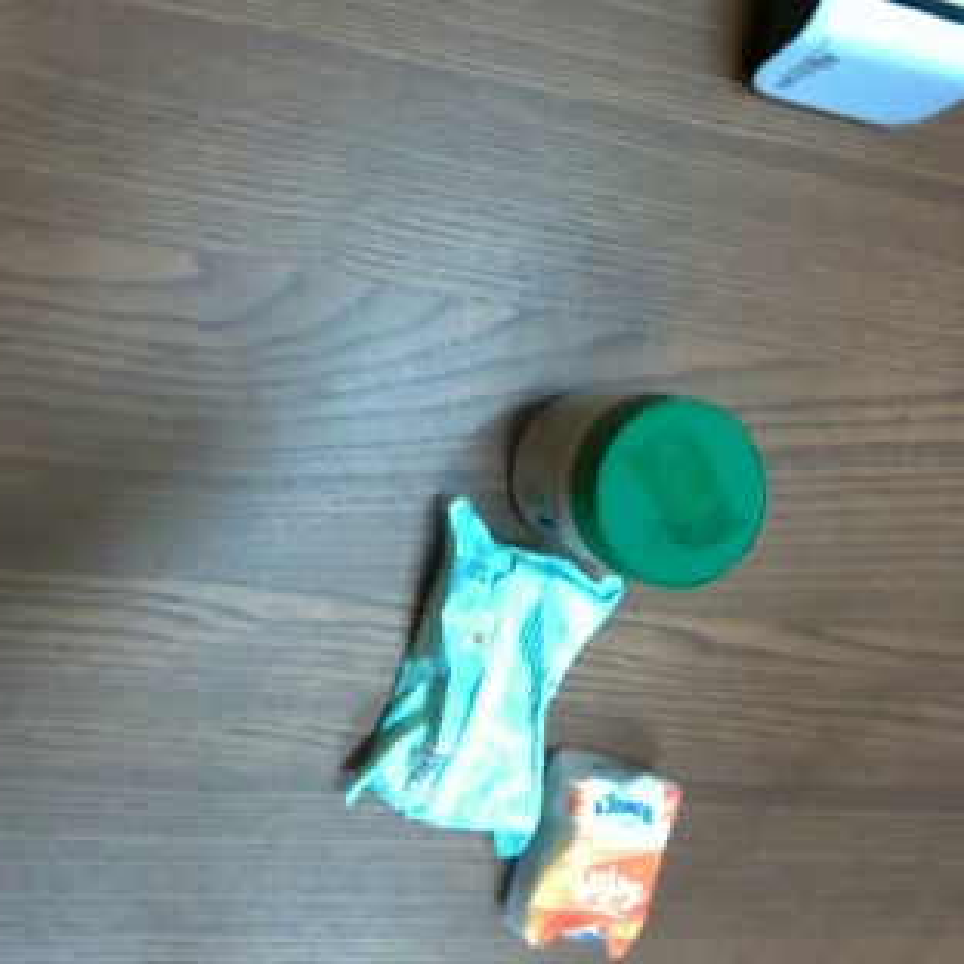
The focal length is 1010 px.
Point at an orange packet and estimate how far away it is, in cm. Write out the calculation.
Pixel: (591, 860)
Endpoints: (533, 839), (656, 880)
Size in the image = √((656 − 533)² + (880 − 839)²) = 130 px
Real size ≈ 5.3 cm
Distance = focal length × real size / size in the image = 1010 × 5.3 / 130 = 41.2 cm
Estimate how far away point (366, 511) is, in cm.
39.6
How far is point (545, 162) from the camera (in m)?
0.413
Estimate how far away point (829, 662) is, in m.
0.459
